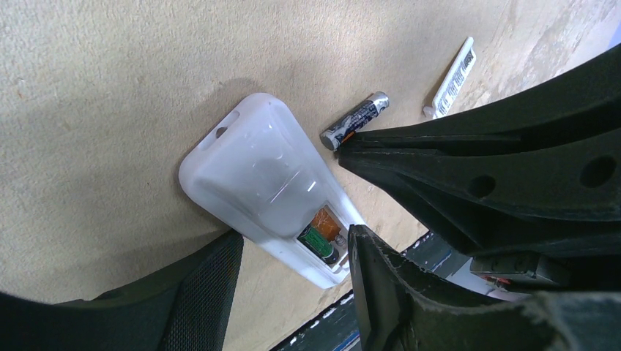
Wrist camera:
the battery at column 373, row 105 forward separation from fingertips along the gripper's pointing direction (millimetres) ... 58
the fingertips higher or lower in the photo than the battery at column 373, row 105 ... lower
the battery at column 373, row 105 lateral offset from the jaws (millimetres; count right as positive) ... +39
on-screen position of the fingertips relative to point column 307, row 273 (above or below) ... above
